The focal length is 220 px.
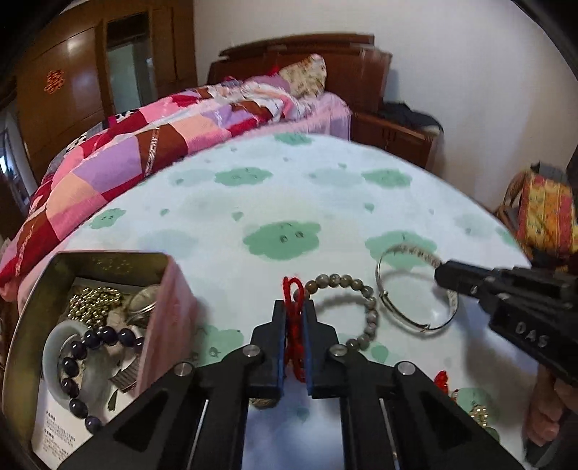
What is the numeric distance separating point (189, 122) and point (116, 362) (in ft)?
2.929

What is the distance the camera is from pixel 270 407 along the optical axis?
102 mm

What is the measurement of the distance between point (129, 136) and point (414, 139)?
139.5 cm

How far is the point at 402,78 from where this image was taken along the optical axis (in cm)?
105.9

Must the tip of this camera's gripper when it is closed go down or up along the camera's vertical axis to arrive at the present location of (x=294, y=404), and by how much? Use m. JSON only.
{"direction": "down", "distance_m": 0.052}

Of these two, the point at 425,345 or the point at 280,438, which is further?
the point at 425,345

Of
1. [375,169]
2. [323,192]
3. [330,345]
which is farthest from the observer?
[375,169]

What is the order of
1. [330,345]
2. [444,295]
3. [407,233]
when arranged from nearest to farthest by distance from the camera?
[330,345]
[444,295]
[407,233]

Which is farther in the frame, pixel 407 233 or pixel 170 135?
pixel 170 135

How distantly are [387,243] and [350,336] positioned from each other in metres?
0.094

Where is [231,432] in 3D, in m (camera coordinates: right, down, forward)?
(-0.015, 0.047, 0.041)

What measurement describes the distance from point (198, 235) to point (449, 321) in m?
0.224

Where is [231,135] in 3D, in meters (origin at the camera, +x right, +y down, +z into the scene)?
(-0.245, -0.462, 0.796)

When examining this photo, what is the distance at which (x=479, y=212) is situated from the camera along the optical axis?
0.700 feet

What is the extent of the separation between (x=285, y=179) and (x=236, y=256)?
0.404 feet

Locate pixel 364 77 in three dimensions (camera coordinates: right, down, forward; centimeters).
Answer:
(47.5, -111.0, 106.7)

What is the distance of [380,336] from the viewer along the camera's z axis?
13.0cm

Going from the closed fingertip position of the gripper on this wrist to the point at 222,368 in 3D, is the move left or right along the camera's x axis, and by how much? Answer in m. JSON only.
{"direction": "left", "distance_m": 0.024}

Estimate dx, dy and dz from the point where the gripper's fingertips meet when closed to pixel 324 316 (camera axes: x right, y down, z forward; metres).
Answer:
(0.022, 0.010, 0.012)

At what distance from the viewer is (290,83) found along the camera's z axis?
1191 millimetres

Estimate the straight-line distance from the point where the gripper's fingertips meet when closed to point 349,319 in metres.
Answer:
0.042

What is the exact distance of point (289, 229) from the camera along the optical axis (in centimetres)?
19.8

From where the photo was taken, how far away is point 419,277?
16.0 centimetres

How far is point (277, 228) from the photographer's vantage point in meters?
0.200

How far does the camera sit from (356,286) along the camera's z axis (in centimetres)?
14.7

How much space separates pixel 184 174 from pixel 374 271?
0.269m
